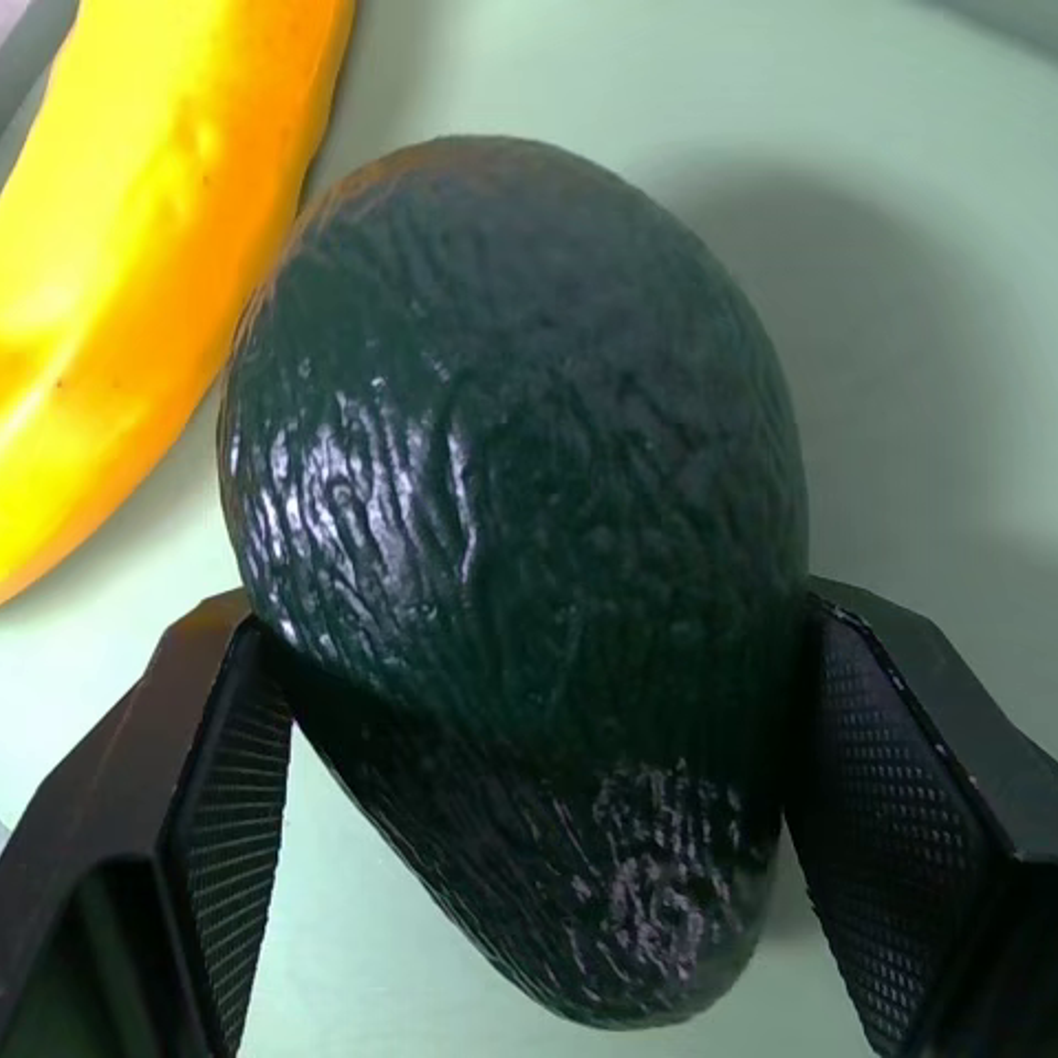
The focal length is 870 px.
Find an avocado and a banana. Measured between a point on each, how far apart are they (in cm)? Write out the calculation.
Avocado: at (516, 494), depth ≈ 6.5 cm
Banana: at (60, 364), depth ≈ 12.3 cm
Offset across the image ≈ 6.3 cm
Depth offset = 12.3 - 6.5 = 5.8 cm
Distance = sqrt(offset across the image^2 + depth offset^2) = sqrt(6.3^2 + 5.8^2) = 8.6 cm
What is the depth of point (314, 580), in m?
0.07
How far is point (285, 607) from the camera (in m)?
0.07
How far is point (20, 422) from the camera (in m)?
0.12
